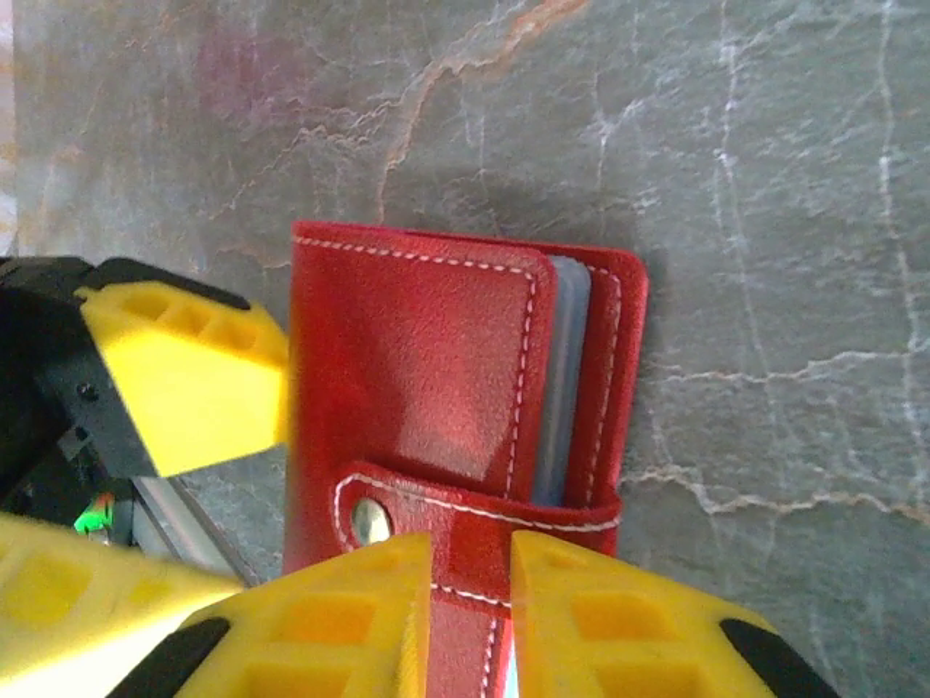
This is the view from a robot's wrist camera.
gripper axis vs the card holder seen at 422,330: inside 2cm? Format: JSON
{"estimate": false}

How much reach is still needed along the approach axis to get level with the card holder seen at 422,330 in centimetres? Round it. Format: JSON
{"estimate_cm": 2}

